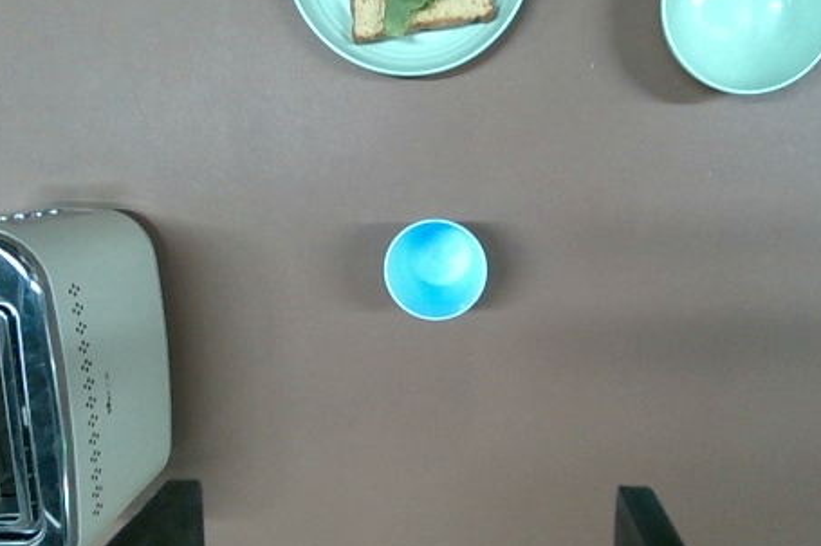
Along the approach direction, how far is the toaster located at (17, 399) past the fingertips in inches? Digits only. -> 11.3
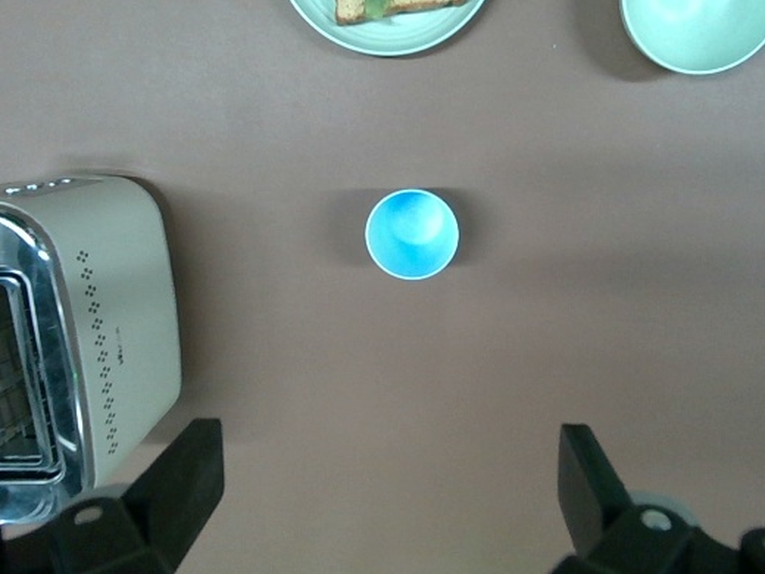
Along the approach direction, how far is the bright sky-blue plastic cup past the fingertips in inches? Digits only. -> 15.5
